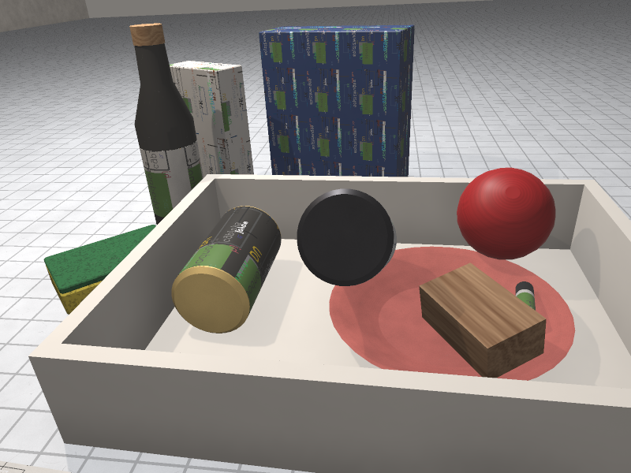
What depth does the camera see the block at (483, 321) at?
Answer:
roughly 33.0 centimeters
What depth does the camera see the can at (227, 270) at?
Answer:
roughly 38.9 centimeters
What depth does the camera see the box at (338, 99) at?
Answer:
roughly 57.2 centimeters
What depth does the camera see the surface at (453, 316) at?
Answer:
roughly 33.9 centimeters
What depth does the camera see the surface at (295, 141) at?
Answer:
roughly 61.9 centimeters
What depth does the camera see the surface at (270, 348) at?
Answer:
roughly 39.7 centimeters
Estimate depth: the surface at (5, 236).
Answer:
roughly 61.0 centimeters
